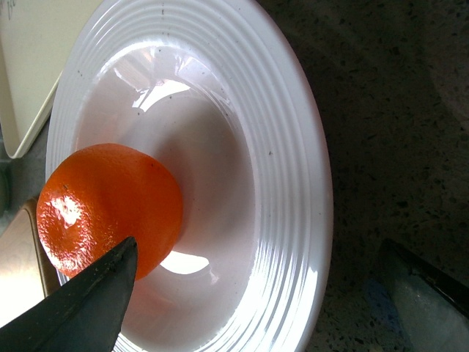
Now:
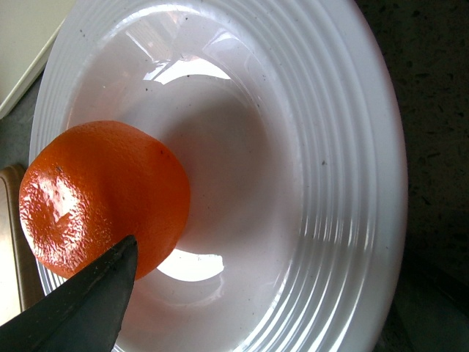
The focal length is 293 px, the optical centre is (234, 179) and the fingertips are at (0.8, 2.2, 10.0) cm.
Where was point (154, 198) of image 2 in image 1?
[147, 203]
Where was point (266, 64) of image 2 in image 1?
[221, 79]
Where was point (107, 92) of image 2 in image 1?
[105, 120]
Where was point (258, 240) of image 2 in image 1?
[241, 232]
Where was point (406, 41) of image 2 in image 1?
[338, 44]
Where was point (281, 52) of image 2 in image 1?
[229, 68]
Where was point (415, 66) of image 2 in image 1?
[348, 64]
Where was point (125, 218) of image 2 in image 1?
[122, 221]
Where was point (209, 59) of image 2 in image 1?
[182, 81]
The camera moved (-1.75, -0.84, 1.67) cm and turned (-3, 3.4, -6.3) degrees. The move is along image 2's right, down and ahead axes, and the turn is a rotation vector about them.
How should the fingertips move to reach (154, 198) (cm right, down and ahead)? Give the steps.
Match in image 1: (147, 203)
Lens distortion: small
Corrected for the turn = (147, 203) rotated by (3, -3.4, 6.3) degrees = (127, 177)
Shift in x = 127 - 154 = -27 px
Pixels from centre = 127 - 234 = -107 px
Depth = (focal length * move right - pixels from centre * move ahead) / shift = (293 * (-1.75) - (-107) * 1.67) / (-27) = (-512.75 - (-178.69)) / (-27) = -334.06 / (-27) = 12.4 cm
Right of the camera = (x - centre x) * depth / focal length = (154 - 234) * 12.4 / 293 = -3.4 cm
Down from the camera = (y - centre y) * depth / focal length = (198 - 179) * 12.4 / 293 = 0.8 cm
Offset = (right, down, depth) - fingertips = (-3.4, 0.8, 12.4) - (0.8, 2.2, 10.0) = (-4.2, -1.4, 2.4) cm
Between the fingers? no
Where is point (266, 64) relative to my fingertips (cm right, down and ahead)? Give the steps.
Match in image 1: (221, 79)
Lens distortion: small
Corrected for the turn = (221, 79) rotated by (3, -3.4, 6.3) degrees = (215, 59)
Shift in x = 215 - 266 = -51 px
Pixels from centre = 215 - 234 = -19 px
Depth = (focal length * move right - pixels from centre * move ahead) / shift = (293 * (-1.75) - (-19) * 1.67) / (-51) = (-512.75 - (-31.73)) / (-51) = -481.02 / (-51) = 9.4 cm
Right of the camera = (x - centre x) * depth / focal length = (266 - 234) * 9.4 / 293 = 1.0 cm
Down from the camera = (y - centre y) * depth / focal length = (64 - 179) * 9.4 / 293 = -3.7 cm
Offset = (right, down, depth) - fingertips = (1.0, -3.7, 9.4) - (0.8, 2.2, 10.0) = (0.2, -5.9, -0.6) cm
Between the fingers? no
